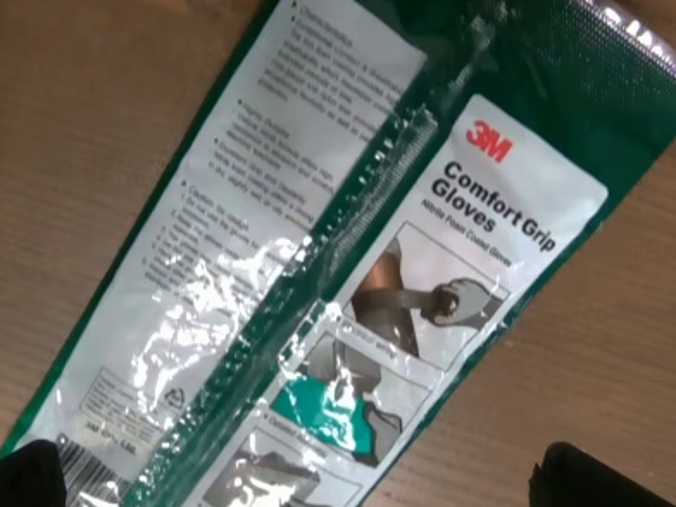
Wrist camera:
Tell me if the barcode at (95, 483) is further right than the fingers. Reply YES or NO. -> NO
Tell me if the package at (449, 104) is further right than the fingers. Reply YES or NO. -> YES
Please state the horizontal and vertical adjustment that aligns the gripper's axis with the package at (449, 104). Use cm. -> right 5.3 cm; up 4.1 cm
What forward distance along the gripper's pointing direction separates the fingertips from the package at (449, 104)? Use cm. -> about 12.5 cm
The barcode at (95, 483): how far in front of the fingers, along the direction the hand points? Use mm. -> about 105 mm
